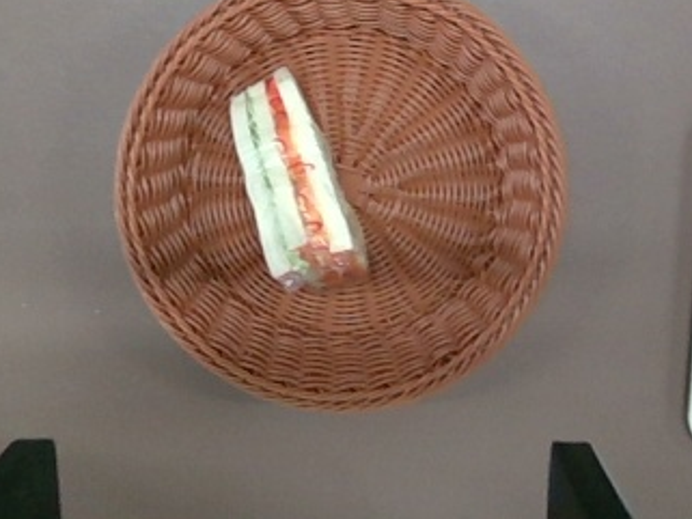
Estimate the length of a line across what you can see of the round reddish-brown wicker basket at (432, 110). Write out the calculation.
Actual size ≈ 29.1 cm
Edges: (117, 187), (565, 187)
Apparent size = 565 - 117 = 448 px
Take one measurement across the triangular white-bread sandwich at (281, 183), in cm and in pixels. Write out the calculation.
Actual size ≈ 5.3 cm
Edges: (247, 194), (332, 169)
Apparent size = √((332 - 247)² + (194 - 169)²) = 89 px
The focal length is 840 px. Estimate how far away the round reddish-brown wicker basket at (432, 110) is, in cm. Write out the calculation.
Depth = focal length × actual size / apparent size = 840 × 29.1 / 448 = 54.6 cm
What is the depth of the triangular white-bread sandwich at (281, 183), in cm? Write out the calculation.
Depth = focal length × actual size / apparent size = 840 × 5.3 / 89 = 50.0 cm
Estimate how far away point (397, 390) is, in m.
0.563
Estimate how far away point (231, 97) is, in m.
0.577
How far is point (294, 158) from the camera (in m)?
0.510
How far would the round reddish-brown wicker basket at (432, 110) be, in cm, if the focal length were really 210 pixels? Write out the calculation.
Depth = focal length × actual size / apparent size = 210 × 29.1 / 448 = 13.6 cm
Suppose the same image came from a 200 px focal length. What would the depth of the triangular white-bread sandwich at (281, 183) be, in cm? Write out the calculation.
Depth = focal length × actual size / apparent size = 200 × 5.3 / 89 = 11.9 cm
